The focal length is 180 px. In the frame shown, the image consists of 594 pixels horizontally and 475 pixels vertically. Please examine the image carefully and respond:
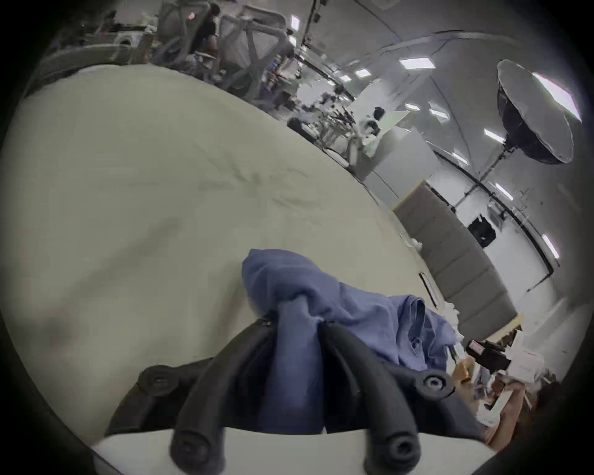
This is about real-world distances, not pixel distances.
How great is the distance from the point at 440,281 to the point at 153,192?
3.902 ft

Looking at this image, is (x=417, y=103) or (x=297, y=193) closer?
(x=297, y=193)

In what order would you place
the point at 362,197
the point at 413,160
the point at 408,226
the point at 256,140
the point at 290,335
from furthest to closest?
the point at 413,160 → the point at 408,226 → the point at 362,197 → the point at 256,140 → the point at 290,335

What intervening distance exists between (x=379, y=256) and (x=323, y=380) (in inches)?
15.47

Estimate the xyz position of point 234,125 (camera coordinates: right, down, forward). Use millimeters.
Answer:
(-165, -298, 384)

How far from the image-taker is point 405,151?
8.534ft

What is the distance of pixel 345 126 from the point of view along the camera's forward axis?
106.39 inches

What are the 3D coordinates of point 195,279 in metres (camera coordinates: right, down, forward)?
(-0.078, 0.031, 0.118)

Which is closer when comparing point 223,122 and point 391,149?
point 223,122

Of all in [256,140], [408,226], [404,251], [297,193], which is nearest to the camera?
[297,193]

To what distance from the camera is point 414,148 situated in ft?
8.25

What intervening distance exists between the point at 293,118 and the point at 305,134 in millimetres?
435

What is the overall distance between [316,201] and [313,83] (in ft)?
23.10

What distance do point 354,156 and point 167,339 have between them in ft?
10.99

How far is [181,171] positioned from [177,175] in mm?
10

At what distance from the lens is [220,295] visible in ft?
0.40

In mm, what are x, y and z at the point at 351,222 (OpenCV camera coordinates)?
(135, -38, 427)

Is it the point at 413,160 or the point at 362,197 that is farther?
the point at 413,160

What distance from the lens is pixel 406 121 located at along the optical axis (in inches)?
199.37

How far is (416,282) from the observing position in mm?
526

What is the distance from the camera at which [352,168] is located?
9.414ft

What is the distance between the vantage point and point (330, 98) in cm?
271.1

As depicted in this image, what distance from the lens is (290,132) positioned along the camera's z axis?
0.77 m
